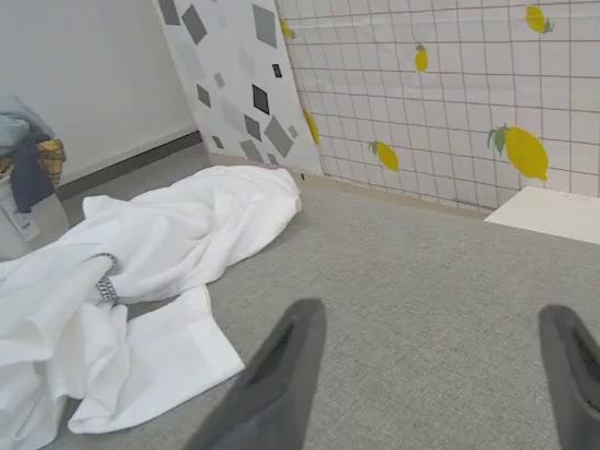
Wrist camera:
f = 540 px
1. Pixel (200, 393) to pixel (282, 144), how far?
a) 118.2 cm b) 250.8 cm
a)
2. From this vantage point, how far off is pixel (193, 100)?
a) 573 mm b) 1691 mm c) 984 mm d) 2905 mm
b)
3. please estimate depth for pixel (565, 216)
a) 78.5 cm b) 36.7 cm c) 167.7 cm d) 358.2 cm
a)
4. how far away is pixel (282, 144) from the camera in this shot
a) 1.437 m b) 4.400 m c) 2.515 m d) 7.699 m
a)
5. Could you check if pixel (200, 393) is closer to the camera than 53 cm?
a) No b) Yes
b)
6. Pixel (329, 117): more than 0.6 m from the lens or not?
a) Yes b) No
a)
